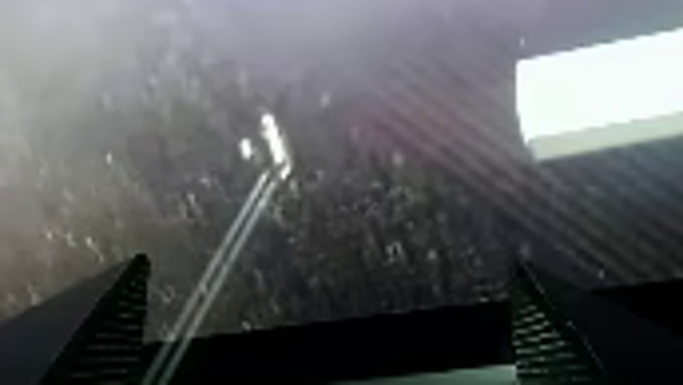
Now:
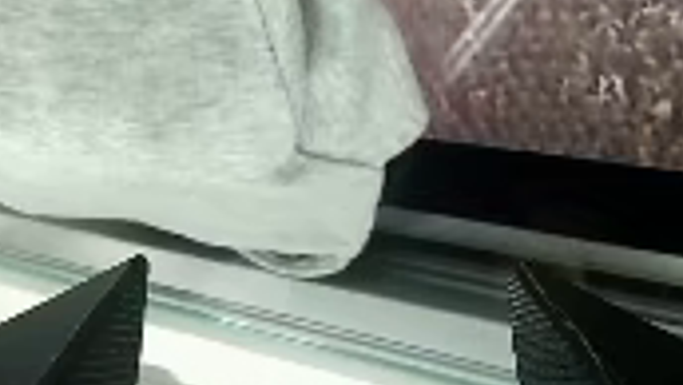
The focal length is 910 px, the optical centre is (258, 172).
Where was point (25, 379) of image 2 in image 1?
on the gripper
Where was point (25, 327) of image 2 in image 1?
on the gripper
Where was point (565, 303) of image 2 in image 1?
on the gripper
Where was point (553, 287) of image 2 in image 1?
on the gripper
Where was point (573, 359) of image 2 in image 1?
on the gripper
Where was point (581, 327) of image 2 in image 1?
on the gripper
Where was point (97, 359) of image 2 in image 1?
on the gripper
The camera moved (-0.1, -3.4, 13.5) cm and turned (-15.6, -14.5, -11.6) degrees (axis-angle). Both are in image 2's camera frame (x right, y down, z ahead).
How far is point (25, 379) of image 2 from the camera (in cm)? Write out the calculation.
Same point in image 1: it moves with the camera, so can't triangulate
Estimated depth ≈ 12.9 cm
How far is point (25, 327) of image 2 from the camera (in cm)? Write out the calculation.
Same point in image 1: it moves with the camera, so can't triangulate
Estimated depth ≈ 14.1 cm
